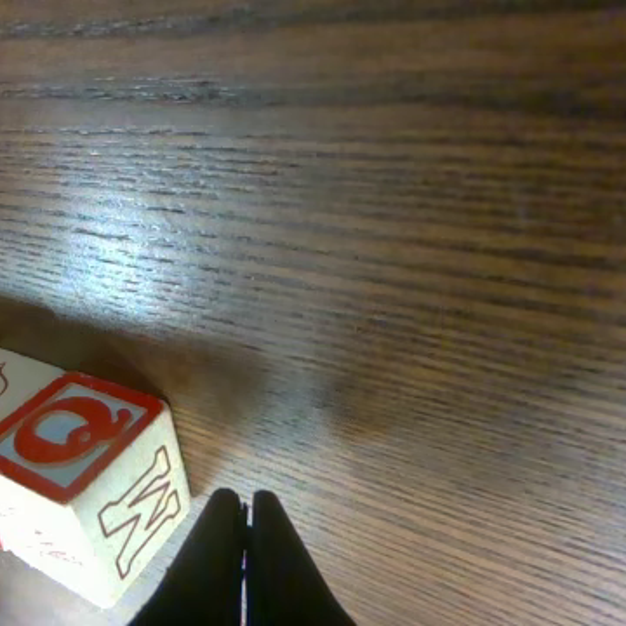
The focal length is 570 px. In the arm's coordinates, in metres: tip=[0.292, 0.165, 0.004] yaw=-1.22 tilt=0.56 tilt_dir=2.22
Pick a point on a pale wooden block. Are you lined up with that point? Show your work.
Pale wooden block: at (94, 510)
Going straight down, the gripper lands at: (281, 461)
Gap right in the picture ≈ -0.023 m
Gap up in the picture ≈ -0.002 m
Picture right, in the arm's axes = (cos(yaw), sin(yaw)) = (cos(-1.22), sin(-1.22)) = (0.344, -0.939)
Picture up, in the arm's axes = (-sin(yaw), cos(yaw)) = (0.939, 0.344)
Move = gap right × picture right + gap up × picture up = -0.023 × (0.344, -0.939) + (-0.002) × (0.939, 0.344) = (-0.010, 0.021) m
Goal = tip + move = (0.292, 0.165) + (-0.010, 0.021) = (0.282, 0.186) m
Distance to move = √((-0.010)² + 0.021²) = 0.023 m
Lined up (within 0.02 m)? 0.023 ≥ 0.02, so no
